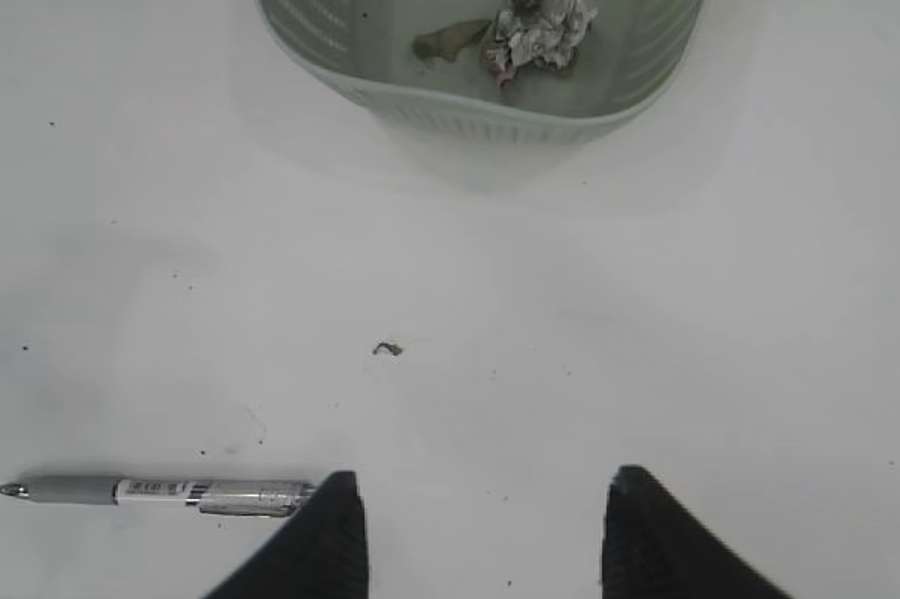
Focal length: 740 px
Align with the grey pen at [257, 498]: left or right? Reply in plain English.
From the hand's current position, the grey pen at [257, 498] is to the left.
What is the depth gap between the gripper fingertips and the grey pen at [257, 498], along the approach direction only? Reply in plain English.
The remaining forward travel before the fingers are even with the grey pen at [257, 498] is 0.178 metres.
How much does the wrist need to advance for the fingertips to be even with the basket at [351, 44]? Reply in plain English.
The basket at [351, 44] lies ahead of the gripper tips, along the gripper axis, by 0.259 metres.
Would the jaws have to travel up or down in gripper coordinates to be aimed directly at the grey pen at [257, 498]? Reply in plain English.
To aim directly at the grey pen at [257, 498], the end effector must shift, in its own frame, down.
